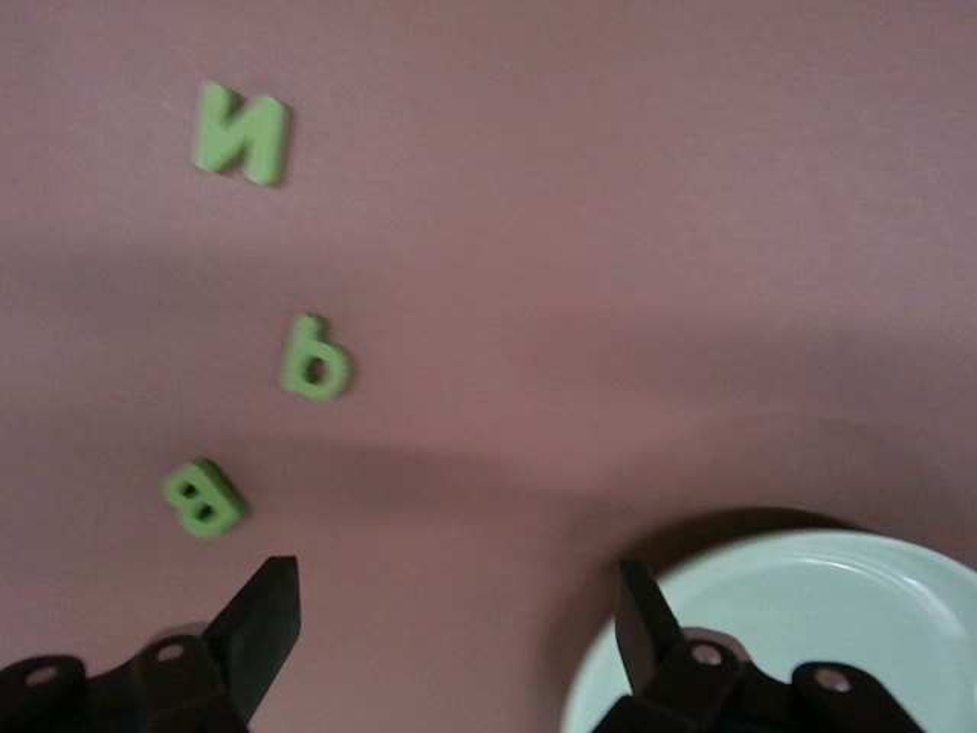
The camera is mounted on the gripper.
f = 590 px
(1) Which gripper-frame move puts the fingers right at the small green letter at (232, 133) (meters)?
Solution: Left 0.087 m, then up 0.146 m, then forward 0.068 m.
(2) Lateral offset, tool tip to the pale green plate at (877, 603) (meters)?
Solution: Right 0.172 m.
(3) Can you tell me how I should move the hand, sideways, vertically and forward or back, to get to the green b-shaped letter at (199, 489) (meters)?
Solution: Left 0.116 m, then up 0.005 m, then forward 0.088 m.
